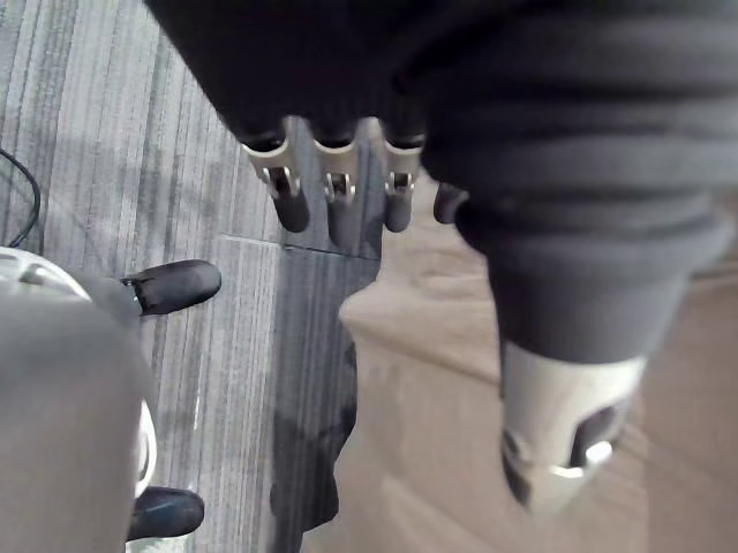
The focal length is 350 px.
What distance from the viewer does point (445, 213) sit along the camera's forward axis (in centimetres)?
22.1

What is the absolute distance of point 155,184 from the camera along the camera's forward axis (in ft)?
1.686

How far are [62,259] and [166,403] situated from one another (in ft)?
0.803

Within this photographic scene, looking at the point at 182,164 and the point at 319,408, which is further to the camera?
the point at 319,408

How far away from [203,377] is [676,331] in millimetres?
585

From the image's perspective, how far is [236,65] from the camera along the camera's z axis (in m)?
0.066

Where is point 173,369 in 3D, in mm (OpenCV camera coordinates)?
(-312, 125, 535)

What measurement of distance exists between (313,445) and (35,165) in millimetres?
588

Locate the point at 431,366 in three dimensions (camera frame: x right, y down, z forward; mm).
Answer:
(50, 73, 318)

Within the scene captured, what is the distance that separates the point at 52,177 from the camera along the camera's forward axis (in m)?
0.459

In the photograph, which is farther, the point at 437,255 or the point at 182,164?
the point at 182,164

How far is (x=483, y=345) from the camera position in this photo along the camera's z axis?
0.879ft

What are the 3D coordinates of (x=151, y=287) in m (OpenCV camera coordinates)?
(-0.314, 0.000, 0.487)

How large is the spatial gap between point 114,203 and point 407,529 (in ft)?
1.807

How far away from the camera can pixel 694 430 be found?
0.514ft

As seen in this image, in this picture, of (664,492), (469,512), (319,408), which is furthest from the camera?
(319,408)

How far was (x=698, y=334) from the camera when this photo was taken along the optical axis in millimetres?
159

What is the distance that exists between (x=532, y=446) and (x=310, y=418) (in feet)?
2.061

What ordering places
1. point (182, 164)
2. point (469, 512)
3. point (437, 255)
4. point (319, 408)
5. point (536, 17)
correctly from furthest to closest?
point (319, 408), point (182, 164), point (437, 255), point (469, 512), point (536, 17)

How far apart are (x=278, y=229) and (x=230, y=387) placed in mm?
276

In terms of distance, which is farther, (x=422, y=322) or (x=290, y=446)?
(x=290, y=446)

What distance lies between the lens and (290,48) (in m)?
0.061

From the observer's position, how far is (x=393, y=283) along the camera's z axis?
0.393 metres
